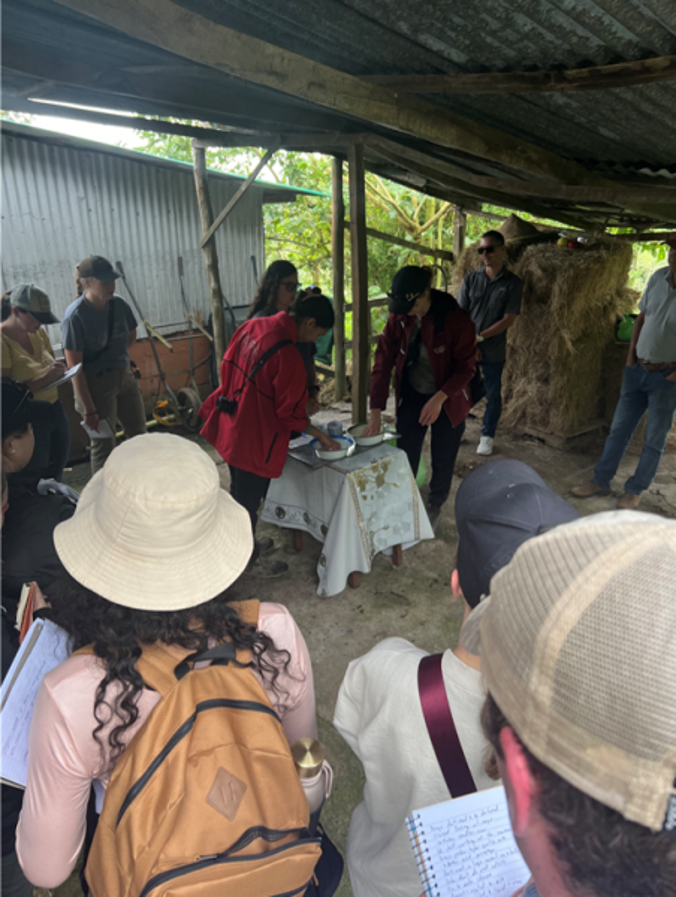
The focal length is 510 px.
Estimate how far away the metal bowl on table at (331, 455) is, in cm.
346.5
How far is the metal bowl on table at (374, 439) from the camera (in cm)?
379.9
